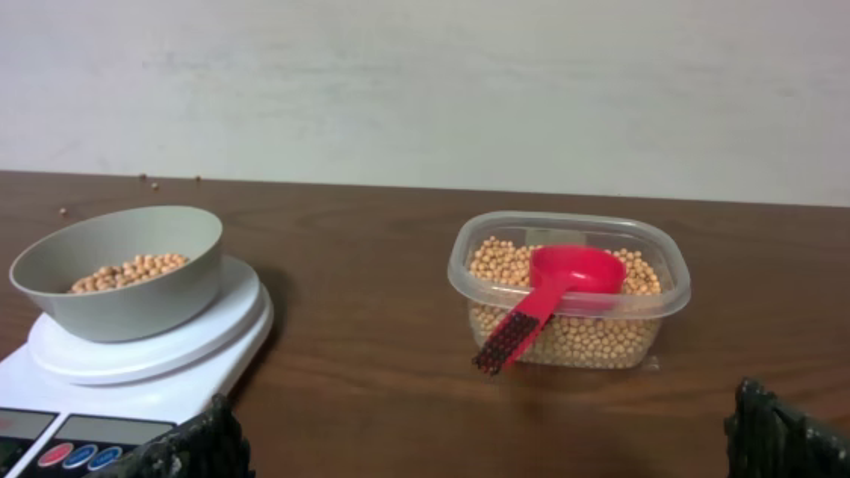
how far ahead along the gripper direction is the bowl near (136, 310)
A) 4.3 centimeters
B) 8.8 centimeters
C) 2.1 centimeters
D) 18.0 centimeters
D
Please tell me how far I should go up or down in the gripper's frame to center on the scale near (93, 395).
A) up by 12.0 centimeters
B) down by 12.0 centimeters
B
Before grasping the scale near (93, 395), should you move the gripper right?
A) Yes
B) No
B
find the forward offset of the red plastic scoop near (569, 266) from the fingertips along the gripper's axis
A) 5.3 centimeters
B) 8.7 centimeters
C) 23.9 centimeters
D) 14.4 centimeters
C
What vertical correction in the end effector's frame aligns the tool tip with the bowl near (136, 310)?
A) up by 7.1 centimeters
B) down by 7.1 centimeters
B
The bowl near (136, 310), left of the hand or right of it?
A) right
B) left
B
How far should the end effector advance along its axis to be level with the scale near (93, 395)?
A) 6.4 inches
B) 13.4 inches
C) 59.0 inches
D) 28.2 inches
A
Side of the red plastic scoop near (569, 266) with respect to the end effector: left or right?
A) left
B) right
B
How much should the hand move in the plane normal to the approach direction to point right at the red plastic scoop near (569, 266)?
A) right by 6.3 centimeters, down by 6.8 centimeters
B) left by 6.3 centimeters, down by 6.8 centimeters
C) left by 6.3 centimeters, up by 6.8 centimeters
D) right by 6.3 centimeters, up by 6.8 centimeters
A
